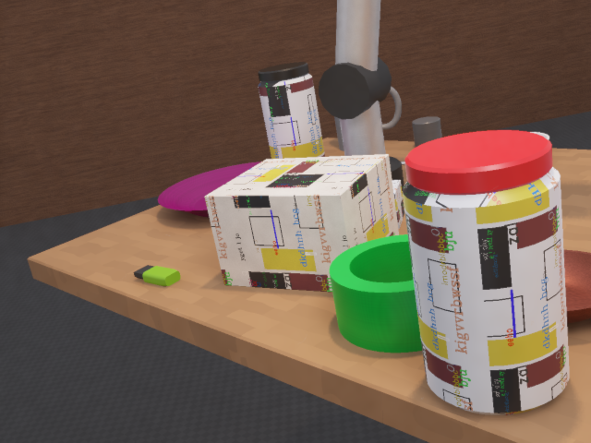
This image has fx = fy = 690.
Which is closest to the camera between the plug at 158,275 and the surface at 179,395? Use a full sentence. Answer: In the comparison between the plug at 158,275 and the surface at 179,395, the closer to the camera is the plug at 158,275.
Guess how far the cylinder at 426,129 is from the lens. (Unit: mm) Use a full sentence. Answer: From where the picture was taken, the cylinder at 426,129 is about 985 mm away.
The surface at 530,401 is how far from the camera? (Unit: mm) Use a full sentence. Answer: The estimated depth of the surface at 530,401 from the camera is 399 mm.
Any idea how far the surface at 530,401 is from the plug at 158,275? (Unit: mm) Use a full sentence. Answer: The direct distance between the surface at 530,401 and the plug at 158,275 works out to 396 mm.
i need the depth for the jar at 290,111
(Unit: mm) Use a full sentence. Answer: Seen from the camera, the jar at 290,111 lies at a depth of 953 mm.
